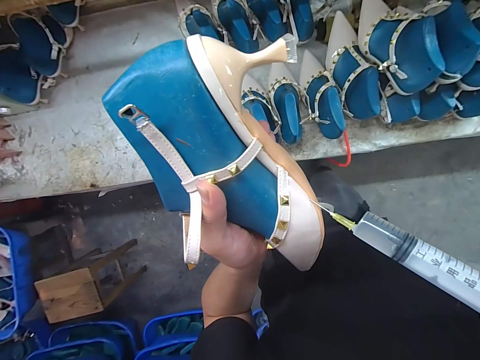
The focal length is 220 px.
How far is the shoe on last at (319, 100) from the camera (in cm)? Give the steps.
Endpoints: (307, 49), (333, 139)
Real span ≈ 25.1 cm
Apparent span = √((333 − 307)² + (139 − 49)²) = 94 px
Depth = focal length × real span ÷ apparent span = 220 × 25.1 ÷ 94 = 58.7 cm
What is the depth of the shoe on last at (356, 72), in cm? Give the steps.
Endpoints: (336, 11), (379, 114)
Real span ≈ 27.7 cm
Apparent span = √((379 − 336)² + (114 − 11)²) = 112 px
Depth = focal length × real span ÷ apparent span = 220 × 27.7 ÷ 112 = 54.4 cm
